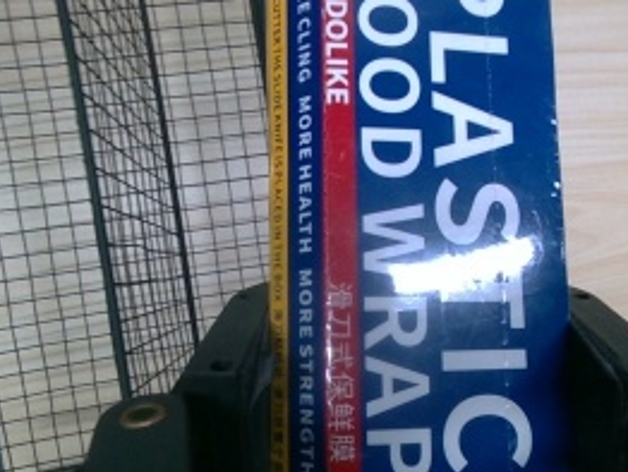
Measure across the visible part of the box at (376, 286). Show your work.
Real span ≈ 4.7 cm
Edges: (272, 288), (565, 284)
Apparent span = sqrt((565 - 272)^2 + (288 - 284)^2) = 293 px
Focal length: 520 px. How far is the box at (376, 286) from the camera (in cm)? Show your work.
Depth = focal length * real span / apparent span = 520 * 4.7 / 293 = 8.3 cm
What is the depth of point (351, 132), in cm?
8.1
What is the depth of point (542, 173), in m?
0.086
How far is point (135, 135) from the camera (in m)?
0.322
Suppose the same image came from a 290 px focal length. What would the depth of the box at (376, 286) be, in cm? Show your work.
Depth = focal length * real span / apparent span = 290 * 4.7 / 293 = 4.7 cm
